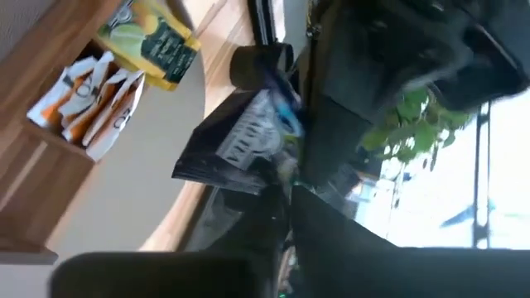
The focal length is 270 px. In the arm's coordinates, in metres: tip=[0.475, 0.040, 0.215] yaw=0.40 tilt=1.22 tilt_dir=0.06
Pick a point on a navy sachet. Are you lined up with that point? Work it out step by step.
Navy sachet: at (241, 144)
Going straight down, the gripper lands at: (254, 186)
Error right in the image ~ 0.005 m (as if seen from straight overhead; perspective puts the point's pixel left of the landing spot)
Error up in the image ~ 0.016 m
Image right, in the arm's axes = (cos(yaw), sin(yaw)) = (cos(0.40), sin(0.40)) = (0.921, 0.389)
Image up, in the arm's axes = (-sin(yaw), cos(yaw)) = (-0.389, 0.921)
Move = error right * image right + error up * image up = 0.005 * (0.921, 0.389) + 0.016 * (-0.389, 0.921) = (-0.002, 0.017) m
Goal = tip + move = (0.475, 0.040) + (-0.002, 0.017) = (0.473, 0.057) m
Distance to move = sqrt((-0.002)**2 + 0.017**2) = 0.017 m
Lined up (within 0.02 m)? 0.017 < 0.02, so yes
